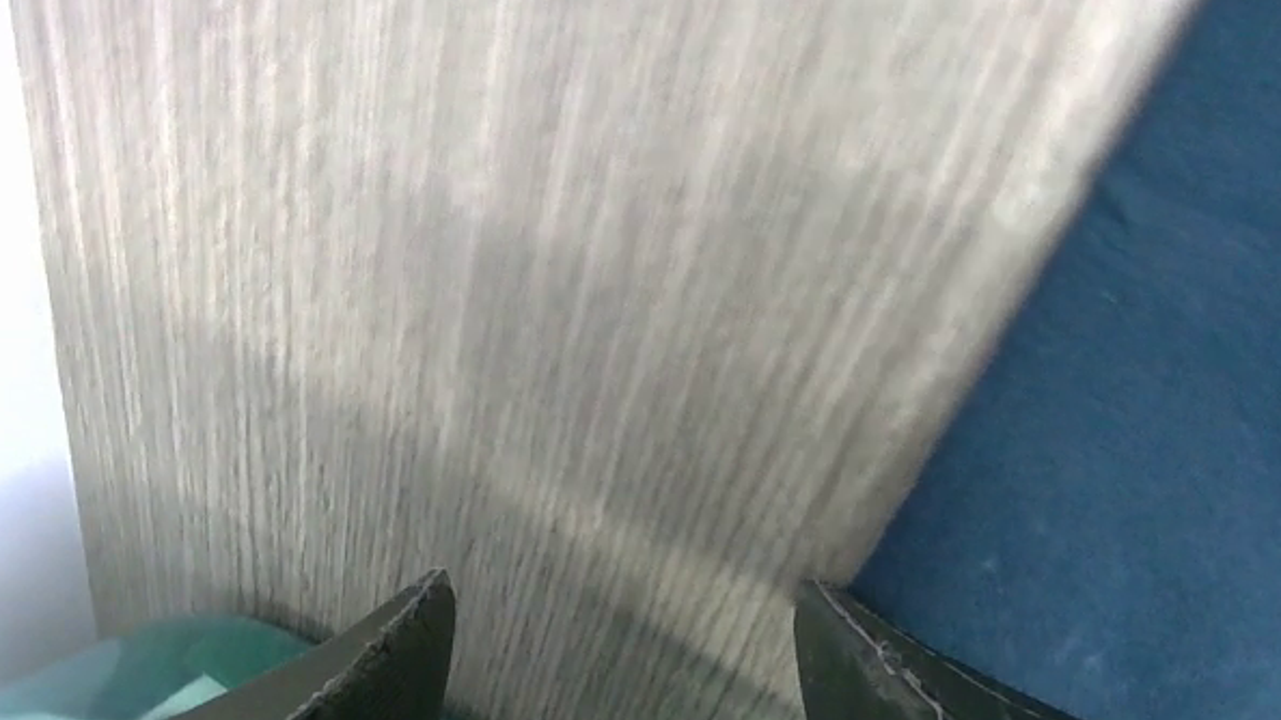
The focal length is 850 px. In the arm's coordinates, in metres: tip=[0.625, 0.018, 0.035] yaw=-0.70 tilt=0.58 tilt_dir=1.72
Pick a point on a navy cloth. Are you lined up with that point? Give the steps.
Navy cloth: at (1113, 540)
Spot straight below the gripper: (668, 548)
Offset right in the picture ≈ 0.071 m
Offset up in the picture ≈ 0.022 m
Picture right, in the arm's axes = (cos(yaw), sin(yaw)) = (cos(-0.70), sin(-0.70)) = (0.765, -0.644)
Picture up, in the arm's axes = (-sin(yaw), cos(yaw)) = (0.644, 0.765)
Move = offset right × picture right + offset up × picture up = 0.071 × (0.765, -0.644) + 0.022 × (0.644, 0.765) = (0.068, -0.029) m
Goal = tip + move = (0.625, 0.018) + (0.068, -0.029) = (0.693, -0.011) m
Length of the move = √(0.068² + (-0.029)²) = 0.074 m
Lined up (within 0.02 m)? 0.074 ≥ 0.02, so no
